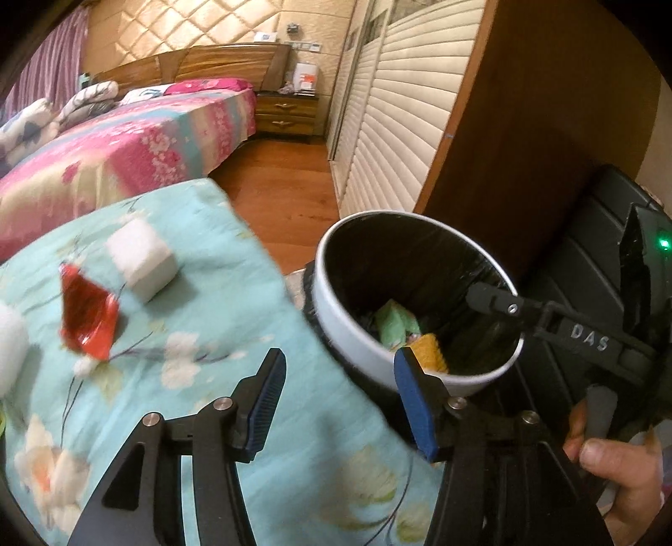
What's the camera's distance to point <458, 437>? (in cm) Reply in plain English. Along the camera's viewing axis, point <458, 437> is 6.1 cm out.
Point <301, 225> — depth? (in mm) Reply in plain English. Point <301, 225> sits 1089 mm from the camera.
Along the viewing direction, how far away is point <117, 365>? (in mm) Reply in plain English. In this image, the depth of point <117, 365> is roughly 126 mm.
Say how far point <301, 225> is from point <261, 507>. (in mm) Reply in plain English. The real-world distance between point <301, 225> and point <261, 507> is approximately 1067 mm.
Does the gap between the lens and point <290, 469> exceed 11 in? No
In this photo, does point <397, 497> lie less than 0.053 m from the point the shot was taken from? No
